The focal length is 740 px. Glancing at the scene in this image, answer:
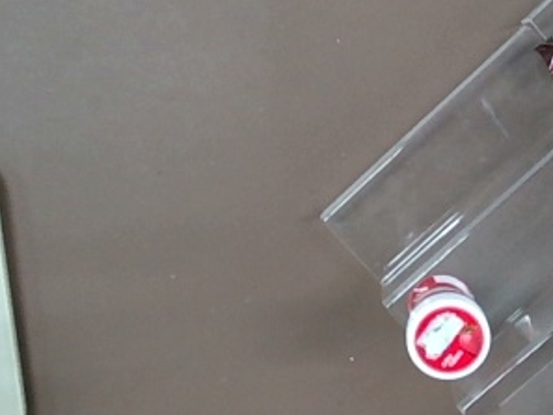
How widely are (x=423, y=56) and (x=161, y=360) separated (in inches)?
13.68

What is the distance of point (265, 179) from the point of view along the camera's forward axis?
2.081 ft

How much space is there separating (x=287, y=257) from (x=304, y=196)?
2.18 inches

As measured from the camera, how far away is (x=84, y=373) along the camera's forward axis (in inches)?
26.92

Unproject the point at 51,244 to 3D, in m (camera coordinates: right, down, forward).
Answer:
(-0.190, 0.033, 0.674)

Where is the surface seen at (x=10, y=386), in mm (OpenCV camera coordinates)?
(-231, 159, 693)

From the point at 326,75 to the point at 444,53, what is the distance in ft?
0.32

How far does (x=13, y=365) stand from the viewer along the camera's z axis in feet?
2.27

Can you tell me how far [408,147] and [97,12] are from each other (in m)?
0.28

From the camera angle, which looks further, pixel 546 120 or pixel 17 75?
pixel 17 75

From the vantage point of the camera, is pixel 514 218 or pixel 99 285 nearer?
pixel 514 218

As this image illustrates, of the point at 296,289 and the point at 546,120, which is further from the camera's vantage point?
the point at 296,289

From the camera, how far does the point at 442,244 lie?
2.001ft

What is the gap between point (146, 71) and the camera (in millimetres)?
639

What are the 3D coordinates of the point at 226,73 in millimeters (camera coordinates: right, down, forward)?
(-40, -110, 627)

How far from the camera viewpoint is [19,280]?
26.88 inches

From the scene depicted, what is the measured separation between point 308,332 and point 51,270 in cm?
22.8

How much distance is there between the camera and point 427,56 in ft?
1.96

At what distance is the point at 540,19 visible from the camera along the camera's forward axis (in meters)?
0.57

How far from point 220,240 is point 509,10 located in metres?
0.31

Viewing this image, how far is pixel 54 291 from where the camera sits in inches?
26.71
